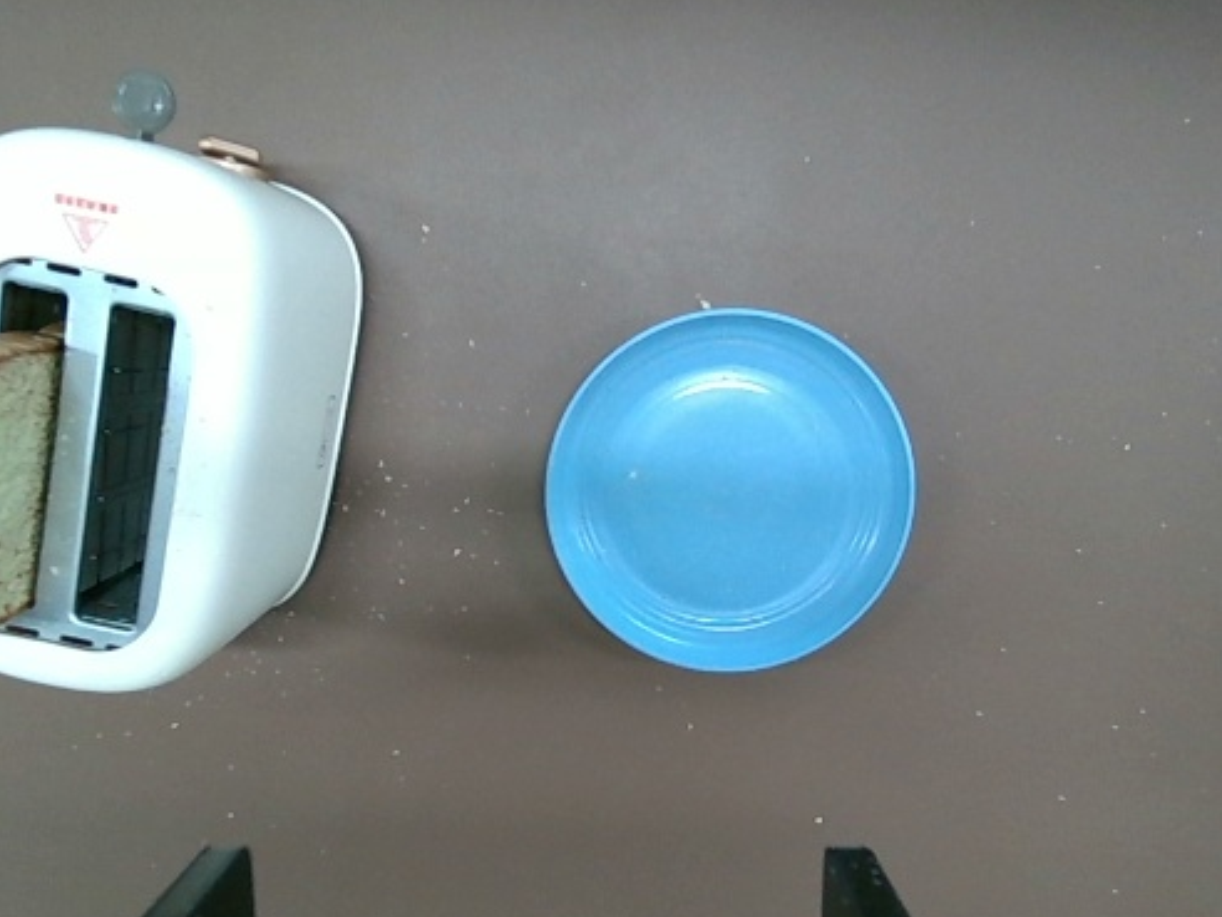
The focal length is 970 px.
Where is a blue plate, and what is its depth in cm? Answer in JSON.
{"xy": [728, 493], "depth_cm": 53.4}
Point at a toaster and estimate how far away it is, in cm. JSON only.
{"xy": [199, 282], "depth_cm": 36.1}
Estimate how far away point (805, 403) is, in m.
0.521
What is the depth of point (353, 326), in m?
0.497
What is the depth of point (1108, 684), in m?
0.564
